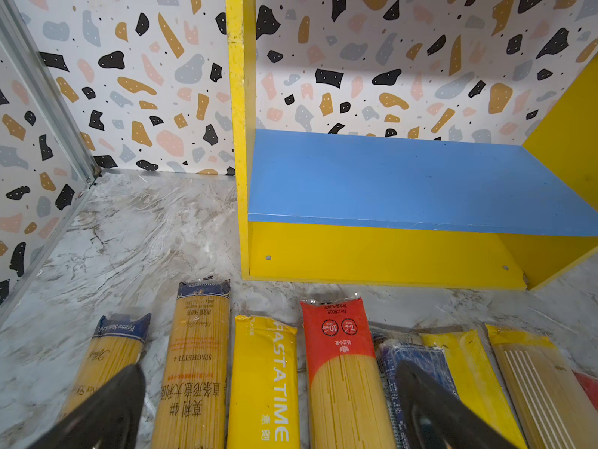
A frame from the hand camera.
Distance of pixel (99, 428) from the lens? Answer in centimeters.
About 6.0 cm from the camera.

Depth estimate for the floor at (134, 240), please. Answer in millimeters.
424 mm, roughly.

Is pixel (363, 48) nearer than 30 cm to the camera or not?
Nope.

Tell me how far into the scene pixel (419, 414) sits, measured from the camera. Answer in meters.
Looks like 0.082 m.

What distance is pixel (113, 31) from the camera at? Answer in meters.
Its depth is about 0.398 m.

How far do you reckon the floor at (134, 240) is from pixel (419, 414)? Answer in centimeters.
roughly 48.1 cm

